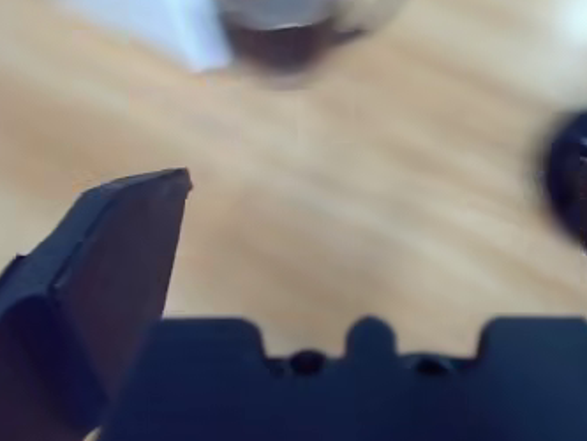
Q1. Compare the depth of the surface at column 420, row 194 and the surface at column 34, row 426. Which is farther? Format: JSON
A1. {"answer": "surface at column 420, row 194"}

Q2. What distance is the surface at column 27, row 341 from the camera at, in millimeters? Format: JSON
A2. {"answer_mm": 82}

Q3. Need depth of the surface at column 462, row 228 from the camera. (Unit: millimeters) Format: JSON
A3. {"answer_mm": 334}

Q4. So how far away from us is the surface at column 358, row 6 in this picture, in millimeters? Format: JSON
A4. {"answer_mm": 383}

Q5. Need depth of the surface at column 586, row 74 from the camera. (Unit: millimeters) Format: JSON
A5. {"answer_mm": 358}

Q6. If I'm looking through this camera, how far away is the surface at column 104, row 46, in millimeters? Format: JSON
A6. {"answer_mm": 383}

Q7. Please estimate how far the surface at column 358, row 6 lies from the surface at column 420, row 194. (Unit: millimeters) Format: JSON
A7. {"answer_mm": 154}

